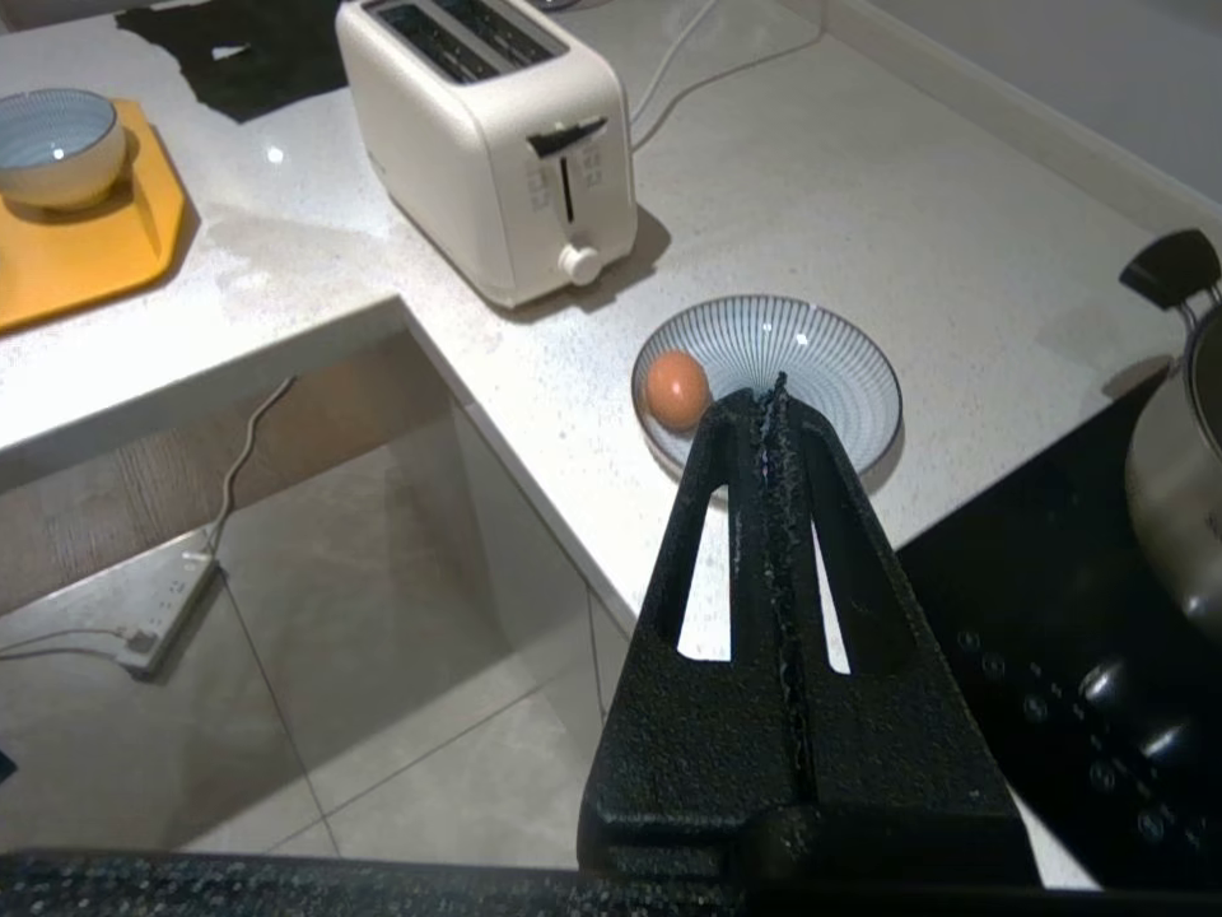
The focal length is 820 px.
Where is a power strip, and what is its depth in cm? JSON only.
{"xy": [183, 587], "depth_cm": 134.8}
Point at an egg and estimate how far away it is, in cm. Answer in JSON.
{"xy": [675, 380], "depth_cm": 52.8}
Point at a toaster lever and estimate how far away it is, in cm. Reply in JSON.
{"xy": [556, 142], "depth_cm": 51.3}
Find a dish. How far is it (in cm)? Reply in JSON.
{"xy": [755, 339], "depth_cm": 59.7}
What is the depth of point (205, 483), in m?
1.511
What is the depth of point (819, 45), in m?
0.916
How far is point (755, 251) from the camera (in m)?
0.685
